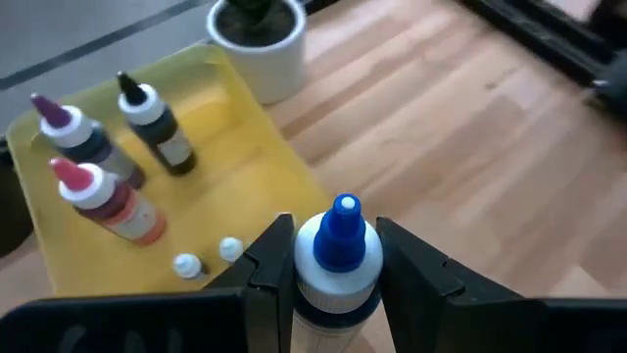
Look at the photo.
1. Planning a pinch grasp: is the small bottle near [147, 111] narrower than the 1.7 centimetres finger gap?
Nope.
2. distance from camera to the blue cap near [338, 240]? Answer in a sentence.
From the lens, the blue cap near [338, 240] is about 7.9 centimetres away.
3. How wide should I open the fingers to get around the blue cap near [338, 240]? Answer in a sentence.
The blue cap near [338, 240] measures 1.2 centimetres across.
